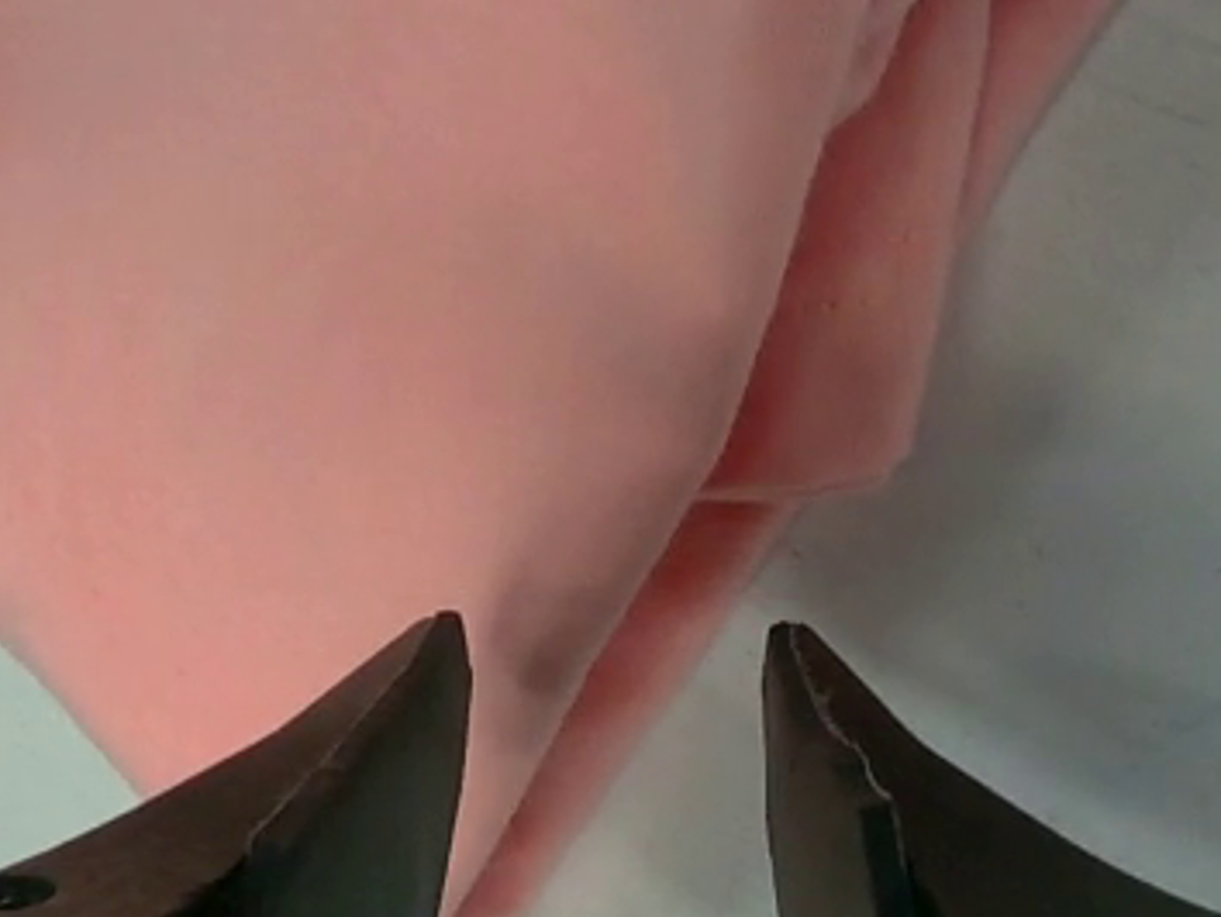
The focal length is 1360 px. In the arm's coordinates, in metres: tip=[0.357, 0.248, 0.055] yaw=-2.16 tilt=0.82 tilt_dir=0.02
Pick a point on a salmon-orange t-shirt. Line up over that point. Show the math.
Salmon-orange t-shirt: at (256, 105)
Where the gripper would land: (721, 595)
Gap right in the picture ≈ -0.057 m
Gap up in the picture ≈ 0.060 m
Picture right, in the arm's axes = (cos(yaw), sin(yaw)) = (cos(-2.16), sin(-2.16)) = (-0.556, -0.831)
Picture up, in the arm's axes = (-sin(yaw), cos(yaw)) = (0.831, -0.556)
Move = gap right × picture right + gap up × picture up = -0.057 × (-0.556, -0.831) + 0.060 × (0.831, -0.556) = (0.082, 0.014) m
New position = tip + move = (0.357, 0.248) + (0.082, 0.014) = (0.439, 0.262) m
Distance to move = √(0.082² + 0.014²) = 0.083 m
Lined up before moving (within 0.02 m)? 0.083 ≥ 0.02, so no
